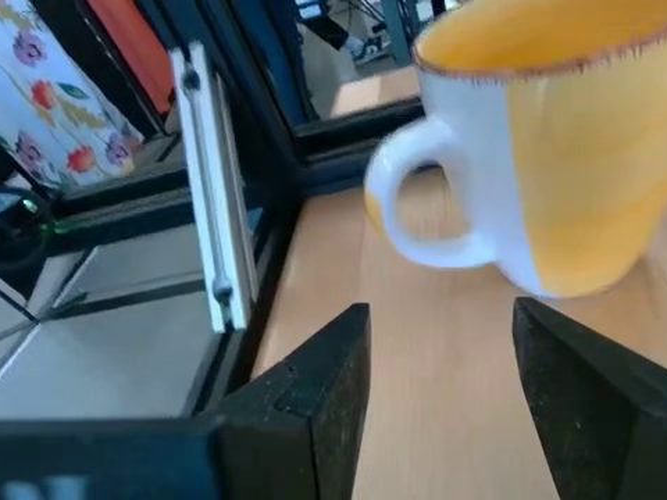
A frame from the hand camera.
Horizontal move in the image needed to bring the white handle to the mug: right.
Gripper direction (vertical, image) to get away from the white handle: down.
